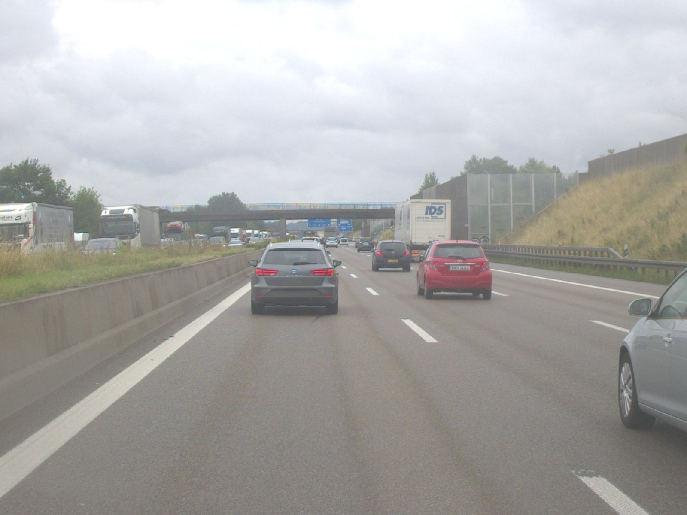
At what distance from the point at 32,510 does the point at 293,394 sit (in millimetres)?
6137

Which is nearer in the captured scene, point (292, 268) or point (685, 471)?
point (685, 471)

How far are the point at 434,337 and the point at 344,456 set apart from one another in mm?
12078

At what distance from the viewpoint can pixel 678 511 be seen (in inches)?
329

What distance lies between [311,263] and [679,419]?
56.4 ft

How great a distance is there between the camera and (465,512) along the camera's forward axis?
8.16m

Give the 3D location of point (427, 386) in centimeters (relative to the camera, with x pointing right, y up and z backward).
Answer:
(87, -133, -1520)

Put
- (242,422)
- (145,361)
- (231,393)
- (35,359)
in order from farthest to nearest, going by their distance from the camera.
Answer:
1. (145,361)
2. (231,393)
3. (35,359)
4. (242,422)

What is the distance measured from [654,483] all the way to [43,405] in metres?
6.04

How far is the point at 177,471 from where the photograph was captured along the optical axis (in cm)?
947

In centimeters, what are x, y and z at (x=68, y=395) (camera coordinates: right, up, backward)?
(-260, -130, -1390)

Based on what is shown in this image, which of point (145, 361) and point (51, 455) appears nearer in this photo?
point (51, 455)

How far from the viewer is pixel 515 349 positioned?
20.2 meters

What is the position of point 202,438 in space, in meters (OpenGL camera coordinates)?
(-1.07, -1.38, -11.22)

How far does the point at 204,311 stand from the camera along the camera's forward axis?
29220 millimetres

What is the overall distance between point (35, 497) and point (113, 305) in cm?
1020

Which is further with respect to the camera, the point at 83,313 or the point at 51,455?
the point at 83,313

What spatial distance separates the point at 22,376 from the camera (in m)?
12.6

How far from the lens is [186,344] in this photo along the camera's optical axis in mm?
20300

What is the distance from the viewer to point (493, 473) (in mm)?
9588

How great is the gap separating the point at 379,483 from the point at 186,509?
1454mm

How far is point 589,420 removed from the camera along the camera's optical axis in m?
12.5

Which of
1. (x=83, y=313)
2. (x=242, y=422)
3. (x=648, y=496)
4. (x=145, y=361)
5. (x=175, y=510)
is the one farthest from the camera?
(x=145, y=361)
